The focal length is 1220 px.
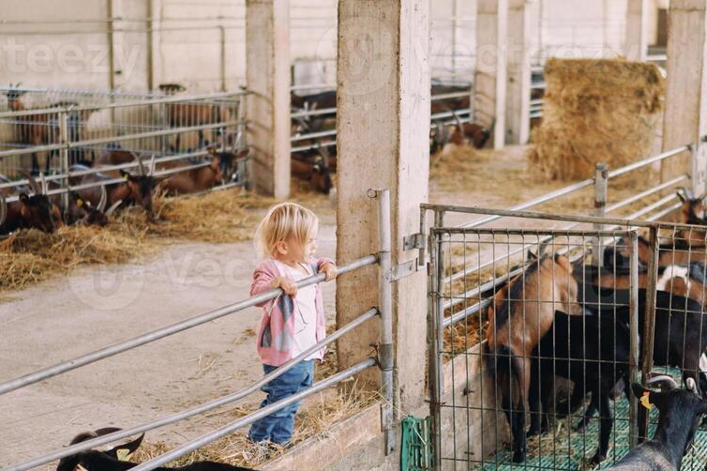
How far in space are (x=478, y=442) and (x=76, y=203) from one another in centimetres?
533

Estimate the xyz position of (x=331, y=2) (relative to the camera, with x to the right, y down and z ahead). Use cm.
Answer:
(-40, -438, 2325)

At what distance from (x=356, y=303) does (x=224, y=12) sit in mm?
14237

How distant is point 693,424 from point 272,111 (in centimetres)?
861

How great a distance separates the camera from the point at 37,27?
52.7 feet

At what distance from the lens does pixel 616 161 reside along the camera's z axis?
15.0 metres

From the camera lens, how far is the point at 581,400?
7591 millimetres

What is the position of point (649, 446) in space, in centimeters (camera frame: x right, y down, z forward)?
(125, 89, 504)

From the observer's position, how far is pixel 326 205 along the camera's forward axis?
42.6 ft

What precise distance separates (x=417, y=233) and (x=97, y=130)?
1111cm

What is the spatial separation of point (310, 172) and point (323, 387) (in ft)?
28.3

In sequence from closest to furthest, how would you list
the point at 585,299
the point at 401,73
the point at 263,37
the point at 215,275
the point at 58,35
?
the point at 401,73, the point at 585,299, the point at 215,275, the point at 263,37, the point at 58,35

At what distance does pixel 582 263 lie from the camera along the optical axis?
327 inches

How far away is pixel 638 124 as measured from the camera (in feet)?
49.2

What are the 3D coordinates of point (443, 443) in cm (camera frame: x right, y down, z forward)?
(48, 112, 651)

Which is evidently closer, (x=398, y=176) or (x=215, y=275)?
(x=398, y=176)

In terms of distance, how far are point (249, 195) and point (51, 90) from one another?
353 centimetres

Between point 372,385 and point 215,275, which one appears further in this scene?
point 215,275

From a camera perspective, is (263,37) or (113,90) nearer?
(263,37)

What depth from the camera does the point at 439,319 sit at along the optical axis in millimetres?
6244

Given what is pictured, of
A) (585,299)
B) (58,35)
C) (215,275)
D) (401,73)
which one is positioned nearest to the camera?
(401,73)

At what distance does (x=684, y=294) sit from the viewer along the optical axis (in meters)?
7.86

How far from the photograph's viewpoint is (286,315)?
5517 mm
